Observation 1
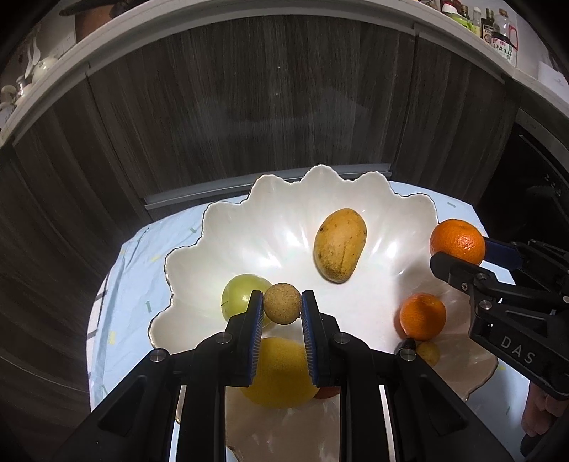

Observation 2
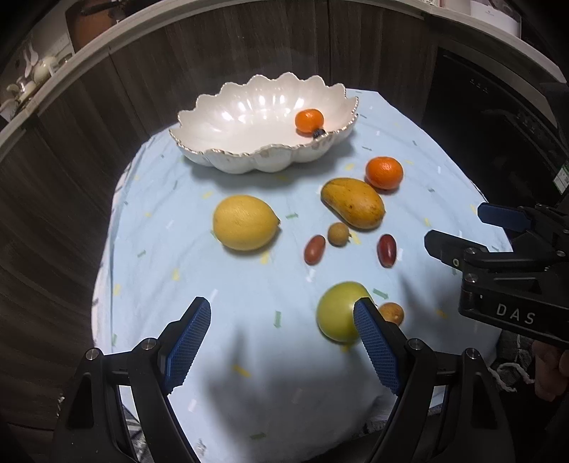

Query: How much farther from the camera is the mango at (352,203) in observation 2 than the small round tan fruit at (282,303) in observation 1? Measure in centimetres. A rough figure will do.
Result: 10 cm
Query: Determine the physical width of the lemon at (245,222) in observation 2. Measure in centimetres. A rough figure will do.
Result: 6 cm
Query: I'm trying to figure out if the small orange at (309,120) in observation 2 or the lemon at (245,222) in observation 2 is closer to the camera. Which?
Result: the lemon
